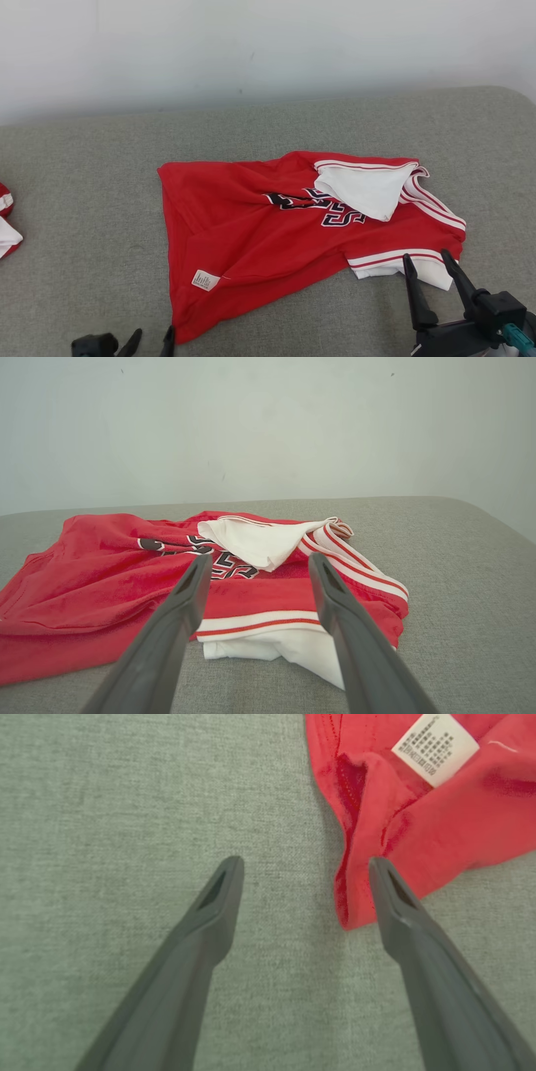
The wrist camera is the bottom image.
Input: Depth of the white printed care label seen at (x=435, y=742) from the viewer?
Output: approx. 133 mm
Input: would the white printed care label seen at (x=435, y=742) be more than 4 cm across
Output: no
